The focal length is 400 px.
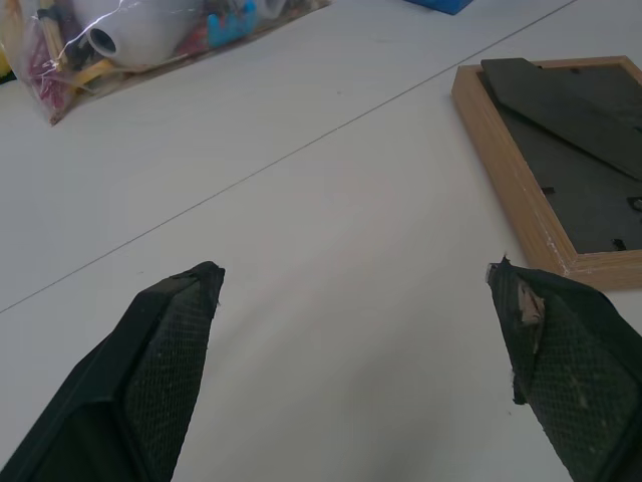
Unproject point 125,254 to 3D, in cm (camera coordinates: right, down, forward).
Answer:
(-10.4, 0.6, 21.0)

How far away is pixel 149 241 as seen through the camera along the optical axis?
0.702ft

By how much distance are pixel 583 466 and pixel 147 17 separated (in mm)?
342

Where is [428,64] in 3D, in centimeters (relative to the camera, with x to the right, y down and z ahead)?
(8.4, -13.9, 30.7)

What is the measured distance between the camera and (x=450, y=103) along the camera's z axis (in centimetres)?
27.8

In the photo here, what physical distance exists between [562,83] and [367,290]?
0.641ft

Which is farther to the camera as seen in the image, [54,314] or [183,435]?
[54,314]

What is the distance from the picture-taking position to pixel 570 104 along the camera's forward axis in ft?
0.798

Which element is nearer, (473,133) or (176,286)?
(176,286)

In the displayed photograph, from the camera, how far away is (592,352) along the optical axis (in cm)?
6.4

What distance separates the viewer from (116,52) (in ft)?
0.932

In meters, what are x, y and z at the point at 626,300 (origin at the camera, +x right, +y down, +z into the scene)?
(0.146, 0.028, 0.186)

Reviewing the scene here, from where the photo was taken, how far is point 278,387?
158 millimetres

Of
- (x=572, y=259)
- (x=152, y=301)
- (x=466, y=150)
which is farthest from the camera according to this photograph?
(x=466, y=150)

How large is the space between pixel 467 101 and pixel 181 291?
24.2 cm

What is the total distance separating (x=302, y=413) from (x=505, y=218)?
15.0 cm

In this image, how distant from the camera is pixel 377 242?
0.687ft

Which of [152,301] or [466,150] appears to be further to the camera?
[466,150]

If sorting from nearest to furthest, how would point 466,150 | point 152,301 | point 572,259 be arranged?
point 152,301, point 572,259, point 466,150

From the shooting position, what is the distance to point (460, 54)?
1.029 feet

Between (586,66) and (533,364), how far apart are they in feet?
0.897

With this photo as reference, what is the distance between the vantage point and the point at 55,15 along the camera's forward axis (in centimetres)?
28.8

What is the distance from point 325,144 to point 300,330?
130mm
